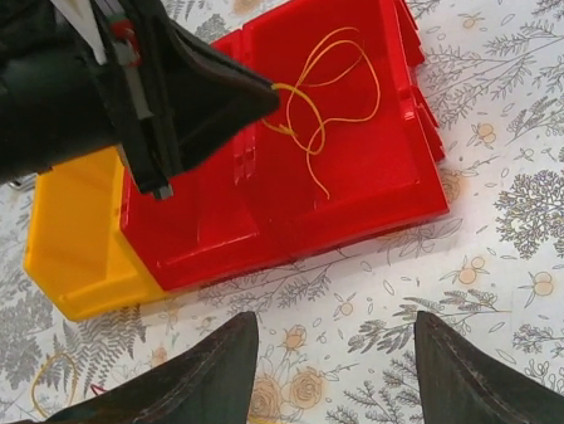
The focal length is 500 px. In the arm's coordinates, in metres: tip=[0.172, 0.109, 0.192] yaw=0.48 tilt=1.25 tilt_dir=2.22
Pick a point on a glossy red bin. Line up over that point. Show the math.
Glossy red bin: pixel (251, 212)
Spot straight below the gripper: (476, 380)
Error right in the image ~ -0.131 m
Error up in the image ~ 0.115 m
Image right, in the arm's axes = (cos(yaw), sin(yaw)) = (cos(0.48), sin(0.48)) = (0.887, 0.462)
Image up, in the arm's axes = (-sin(yaw), cos(yaw)) = (-0.462, 0.887)
Move = error right * image right + error up * image up = -0.131 * (0.887, 0.462) + 0.115 * (-0.462, 0.887) = (-0.169, 0.041) m
Goal = tip + move = (0.172, 0.109) + (-0.169, 0.041) = (0.003, 0.150) m
Length of the move = sqrt((-0.169)**2 + 0.041**2) = 0.174 m
Lined up already (within 0.02 m)? 0.174 >= 0.02, so no
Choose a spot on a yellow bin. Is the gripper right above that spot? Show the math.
Yellow bin: pixel (81, 259)
Spot straight below the gripper: (476, 380)
Error right in the image ~ -0.359 m
Error up in the image ~ 0.127 m
Image right, in the arm's axes = (cos(yaw), sin(yaw)) = (cos(0.48), sin(0.48)) = (0.887, 0.462)
Image up, in the arm's axes = (-sin(yaw), cos(yaw)) = (-0.462, 0.887)
Move = error right * image right + error up * image up = -0.359 * (0.887, 0.462) + 0.127 * (-0.462, 0.887) = (-0.377, -0.053) m
Goal = tip + move = (0.172, 0.109) + (-0.377, -0.053) = (-0.205, 0.056) m
Length of the move = sqrt((-0.377)**2 + (-0.053)**2) = 0.381 m
Lined up (within 0.02 m)? 0.381 >= 0.02, so no
